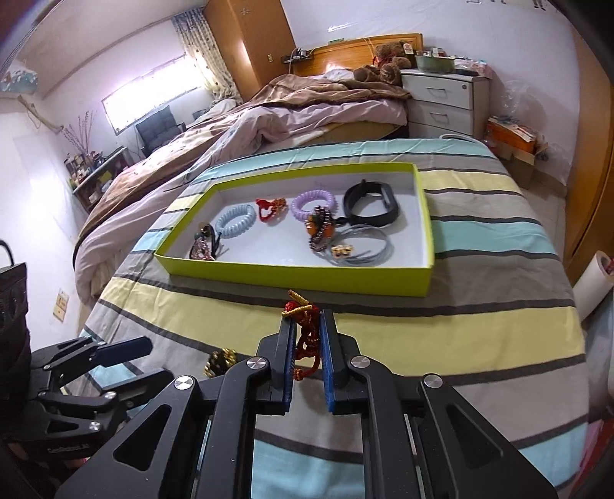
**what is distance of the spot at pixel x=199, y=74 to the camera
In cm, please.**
I'd say 201.8 centimeters.

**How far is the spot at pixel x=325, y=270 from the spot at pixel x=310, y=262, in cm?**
Around 4.9 centimeters.

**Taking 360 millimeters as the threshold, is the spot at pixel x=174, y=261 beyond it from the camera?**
Nope.

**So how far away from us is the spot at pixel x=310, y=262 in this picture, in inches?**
The depth is 8.2 inches.

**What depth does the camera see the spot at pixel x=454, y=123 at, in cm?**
Around 85.2 centimeters.

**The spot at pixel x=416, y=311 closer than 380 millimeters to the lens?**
Yep.

